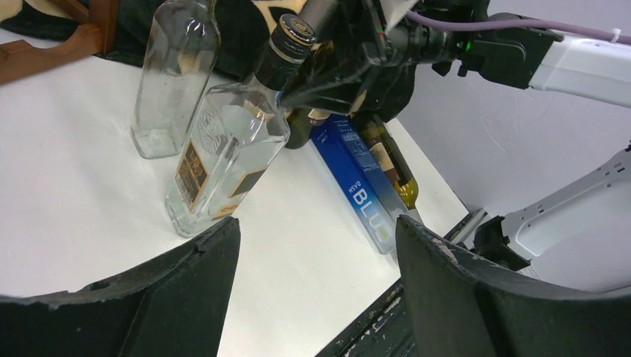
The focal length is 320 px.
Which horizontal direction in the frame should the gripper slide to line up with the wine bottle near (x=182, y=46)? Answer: Left.
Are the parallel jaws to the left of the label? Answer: No.
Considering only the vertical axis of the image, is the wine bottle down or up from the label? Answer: Up.
